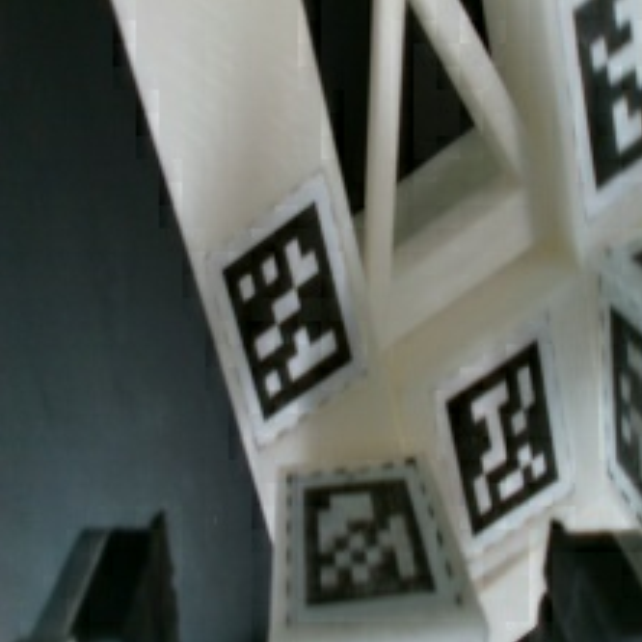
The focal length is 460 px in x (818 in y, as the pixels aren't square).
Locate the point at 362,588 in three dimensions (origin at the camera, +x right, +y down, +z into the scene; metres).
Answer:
(0.007, 0.023, 0.071)

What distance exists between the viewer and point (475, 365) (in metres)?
0.10

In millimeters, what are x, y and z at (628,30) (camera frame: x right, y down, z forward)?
(56, -30, 83)

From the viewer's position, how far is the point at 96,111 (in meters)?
0.18

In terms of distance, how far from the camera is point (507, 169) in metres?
0.10

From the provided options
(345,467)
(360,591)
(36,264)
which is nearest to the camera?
(360,591)

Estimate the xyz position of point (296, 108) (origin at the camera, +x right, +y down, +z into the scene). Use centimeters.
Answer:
(-0.5, -2.2, 8.4)

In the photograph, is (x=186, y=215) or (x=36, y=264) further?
(x=36, y=264)

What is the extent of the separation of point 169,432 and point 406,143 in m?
0.12

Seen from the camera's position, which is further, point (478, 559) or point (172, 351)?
point (172, 351)

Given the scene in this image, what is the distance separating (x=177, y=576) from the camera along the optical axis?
21.7 cm

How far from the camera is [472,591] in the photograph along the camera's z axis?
0.07m

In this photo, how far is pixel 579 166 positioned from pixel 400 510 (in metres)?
0.05

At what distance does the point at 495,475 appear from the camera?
0.328 feet

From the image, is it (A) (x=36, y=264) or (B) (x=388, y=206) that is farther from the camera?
(A) (x=36, y=264)

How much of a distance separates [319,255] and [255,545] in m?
0.15

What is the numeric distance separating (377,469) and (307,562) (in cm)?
2.1

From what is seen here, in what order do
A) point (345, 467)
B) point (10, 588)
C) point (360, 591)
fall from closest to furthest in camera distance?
point (360, 591) → point (345, 467) → point (10, 588)

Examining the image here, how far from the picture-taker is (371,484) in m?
0.09

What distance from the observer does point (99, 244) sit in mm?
186

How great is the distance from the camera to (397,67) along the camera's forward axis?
9.3 centimetres

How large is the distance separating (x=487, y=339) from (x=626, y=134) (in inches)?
1.32

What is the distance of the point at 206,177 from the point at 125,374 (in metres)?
0.13
